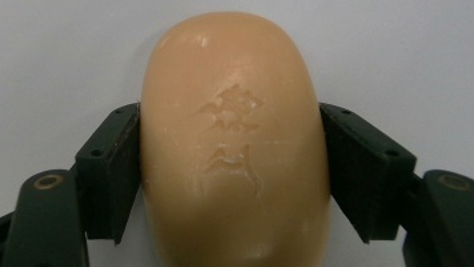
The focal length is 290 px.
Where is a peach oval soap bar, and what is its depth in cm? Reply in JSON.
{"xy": [235, 160], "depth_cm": 7.4}
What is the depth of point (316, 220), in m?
0.08
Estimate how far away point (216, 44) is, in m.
0.08
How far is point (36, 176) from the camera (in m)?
0.07
